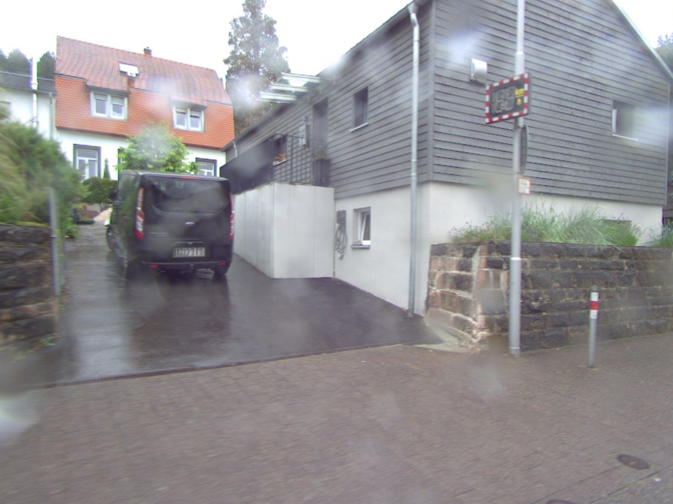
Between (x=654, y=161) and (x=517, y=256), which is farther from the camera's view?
(x=654, y=161)

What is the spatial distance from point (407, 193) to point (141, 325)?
5099 millimetres

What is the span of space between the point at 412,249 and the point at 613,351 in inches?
124

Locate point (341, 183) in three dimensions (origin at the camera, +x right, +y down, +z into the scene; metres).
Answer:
(0.11, -1.41, 9.62)

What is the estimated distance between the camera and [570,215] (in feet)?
26.9

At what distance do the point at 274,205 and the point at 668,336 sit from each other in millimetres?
7331

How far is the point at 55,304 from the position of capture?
6309 mm

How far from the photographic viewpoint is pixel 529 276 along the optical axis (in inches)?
246

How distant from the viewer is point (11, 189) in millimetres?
5236

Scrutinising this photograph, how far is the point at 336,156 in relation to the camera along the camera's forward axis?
9.80 m

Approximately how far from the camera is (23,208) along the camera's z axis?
527 cm

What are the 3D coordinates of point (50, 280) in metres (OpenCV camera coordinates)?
(-3.32, 0.32, 5.23)

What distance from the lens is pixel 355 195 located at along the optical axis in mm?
9242

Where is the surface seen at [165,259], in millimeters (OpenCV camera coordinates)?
(-3026, 128, 7999)

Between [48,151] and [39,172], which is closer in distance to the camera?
[39,172]

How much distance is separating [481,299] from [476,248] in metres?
0.68

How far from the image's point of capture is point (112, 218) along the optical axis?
15.8m

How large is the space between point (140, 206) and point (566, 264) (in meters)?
6.66

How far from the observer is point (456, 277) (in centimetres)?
640

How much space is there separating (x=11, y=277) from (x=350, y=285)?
5.82 m

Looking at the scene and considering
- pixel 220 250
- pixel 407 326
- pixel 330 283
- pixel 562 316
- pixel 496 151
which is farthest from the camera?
pixel 330 283

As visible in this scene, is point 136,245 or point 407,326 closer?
point 407,326

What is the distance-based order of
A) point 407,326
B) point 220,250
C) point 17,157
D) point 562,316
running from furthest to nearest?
1. point 220,250
2. point 407,326
3. point 562,316
4. point 17,157
